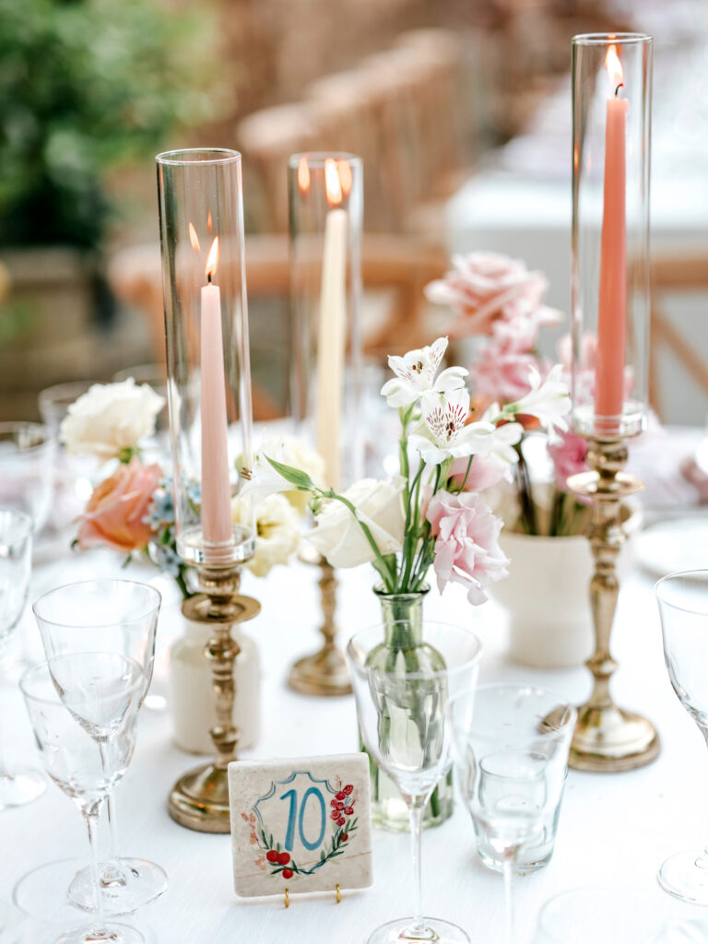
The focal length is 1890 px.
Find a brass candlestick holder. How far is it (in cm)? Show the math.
Pixel: (605, 536)
Opposite edges: (599, 437), (607, 772)
Apparent size = √((607 − 599)² + (772 − 437)²) = 335 px
Physical size ≈ 25.5 cm
Distance = focal length × physical size / apparent size = 1890 × 25.5 / 335 = 143.9 cm
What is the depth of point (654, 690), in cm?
154.8
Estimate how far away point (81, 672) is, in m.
1.244
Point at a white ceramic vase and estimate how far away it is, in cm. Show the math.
Pixel: (553, 595)
Opposite edges: (525, 665), (634, 506)
Apparent size = √((634 − 525)² + (665 − 506)²) = 193 px
Physical size ≈ 15.8 cm
Distance = focal length × physical size / apparent size = 1890 × 15.8 / 193 = 154.7 cm
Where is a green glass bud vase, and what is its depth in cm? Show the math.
Pixel: (408, 661)
Opposite edges: (403, 593), (405, 831)
Apparent size = √((405 − 403)² + (831 − 593)²) = 238 px
Physical size ≈ 16.5 cm
Distance = focal length × physical size / apparent size = 1890 × 16.5 / 238 = 131.0 cm
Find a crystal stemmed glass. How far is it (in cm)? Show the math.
Pixel: (129, 639)
Opposite edges: (99, 580), (123, 911)
Apparent size = √((123 − 99)² + (911 − 580)²) = 332 px
Physical size ≈ 22.7 cm
Distance = focal length × physical size / apparent size = 1890 × 22.7 / 332 = 129.2 cm
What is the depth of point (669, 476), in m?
1.911
